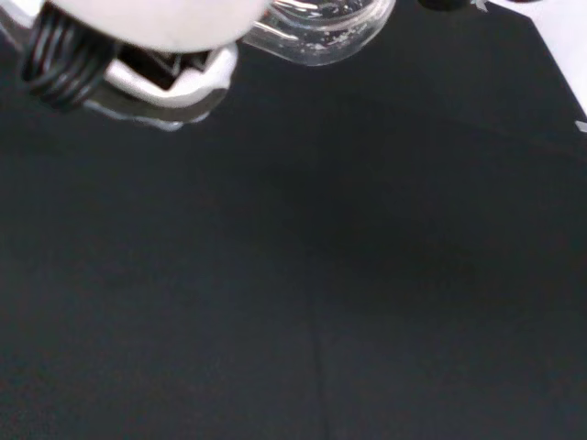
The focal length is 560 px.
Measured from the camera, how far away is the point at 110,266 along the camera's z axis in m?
0.38

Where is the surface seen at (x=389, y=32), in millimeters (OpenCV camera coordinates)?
(118, -239, 713)

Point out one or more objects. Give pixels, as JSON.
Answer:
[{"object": "clear bowl", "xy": [321, 27]}]

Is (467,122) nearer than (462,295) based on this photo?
No

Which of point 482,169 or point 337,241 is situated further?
point 482,169

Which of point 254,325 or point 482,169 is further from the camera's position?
point 482,169

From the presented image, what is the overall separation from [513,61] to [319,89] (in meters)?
0.38

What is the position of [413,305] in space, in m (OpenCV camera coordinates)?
(0.097, 0.071, 0.466)

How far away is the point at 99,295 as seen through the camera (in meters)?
0.36

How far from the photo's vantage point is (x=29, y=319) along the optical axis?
1.101 feet

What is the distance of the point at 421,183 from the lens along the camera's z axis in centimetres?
56.4

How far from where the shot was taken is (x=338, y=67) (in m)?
0.62

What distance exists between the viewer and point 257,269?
0.42 m

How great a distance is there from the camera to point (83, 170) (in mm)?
410

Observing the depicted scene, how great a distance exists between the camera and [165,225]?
1.350ft

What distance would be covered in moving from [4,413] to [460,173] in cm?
47.4

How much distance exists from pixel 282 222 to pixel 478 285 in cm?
19.4

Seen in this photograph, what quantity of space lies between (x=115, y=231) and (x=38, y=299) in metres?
0.07
